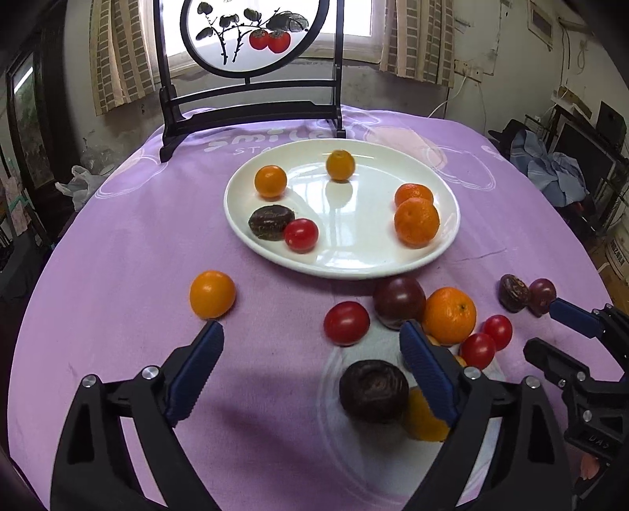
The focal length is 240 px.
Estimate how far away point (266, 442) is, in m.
0.121
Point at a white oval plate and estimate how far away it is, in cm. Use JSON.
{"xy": [359, 243], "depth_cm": 22.5}
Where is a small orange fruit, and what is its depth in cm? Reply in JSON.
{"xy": [416, 220], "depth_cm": 19.9}
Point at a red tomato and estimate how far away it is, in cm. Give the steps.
Position in the image: (346, 323)
Edges: (330, 338), (363, 307)
Size in pixels = √((363 - 330)² + (338 - 307)²) = 45 px
Actual size ≈ 3.1 cm
Depth = focal length · actual size / size in pixels = 240 · 3.1 / 45 = 16.5 cm
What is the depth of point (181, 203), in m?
0.272
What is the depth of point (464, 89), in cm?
79.4
